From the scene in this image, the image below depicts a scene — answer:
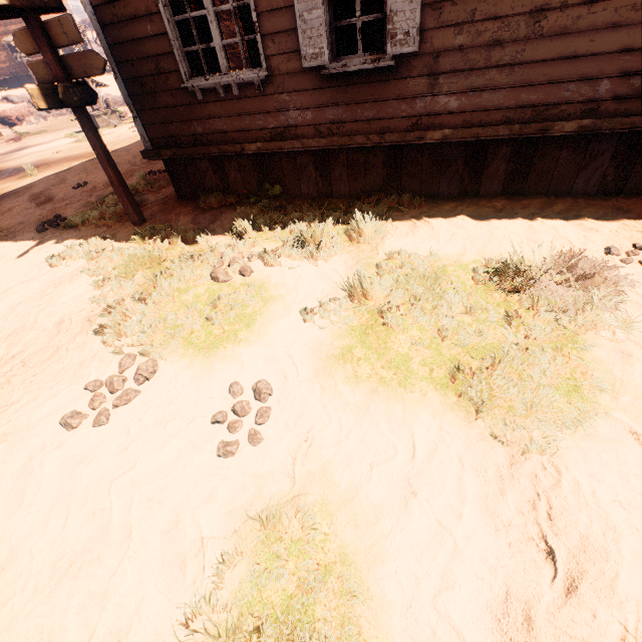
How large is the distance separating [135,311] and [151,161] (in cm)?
865

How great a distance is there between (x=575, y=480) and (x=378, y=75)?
4734 millimetres

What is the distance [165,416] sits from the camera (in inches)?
100

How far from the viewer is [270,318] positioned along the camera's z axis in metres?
3.30

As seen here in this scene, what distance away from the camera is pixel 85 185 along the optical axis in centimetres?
877

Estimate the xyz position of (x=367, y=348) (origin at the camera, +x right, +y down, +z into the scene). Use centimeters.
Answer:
(40, 24, 278)

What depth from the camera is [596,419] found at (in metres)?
2.08

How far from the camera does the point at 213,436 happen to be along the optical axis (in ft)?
7.75

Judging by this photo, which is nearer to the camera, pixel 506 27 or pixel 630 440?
pixel 630 440

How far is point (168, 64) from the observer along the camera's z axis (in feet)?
15.9

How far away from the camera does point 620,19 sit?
3.23 metres

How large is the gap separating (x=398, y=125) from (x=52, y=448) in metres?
5.23

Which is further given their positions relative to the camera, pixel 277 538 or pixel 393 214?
pixel 393 214

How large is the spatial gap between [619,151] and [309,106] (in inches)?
159

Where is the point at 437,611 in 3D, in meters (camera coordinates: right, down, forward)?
(0.55, 1.36, 1.50)

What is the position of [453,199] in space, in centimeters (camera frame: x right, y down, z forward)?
(200, -184, 484)

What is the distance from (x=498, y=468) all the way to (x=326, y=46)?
16.2ft

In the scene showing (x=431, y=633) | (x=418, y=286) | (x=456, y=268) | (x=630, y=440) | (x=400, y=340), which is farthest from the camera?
(x=456, y=268)

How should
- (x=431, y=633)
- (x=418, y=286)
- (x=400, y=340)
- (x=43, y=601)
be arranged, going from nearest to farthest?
(x=431, y=633), (x=43, y=601), (x=400, y=340), (x=418, y=286)

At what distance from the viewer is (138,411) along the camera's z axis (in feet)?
8.58

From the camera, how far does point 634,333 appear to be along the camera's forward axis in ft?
8.39

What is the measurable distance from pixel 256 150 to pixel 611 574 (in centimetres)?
592
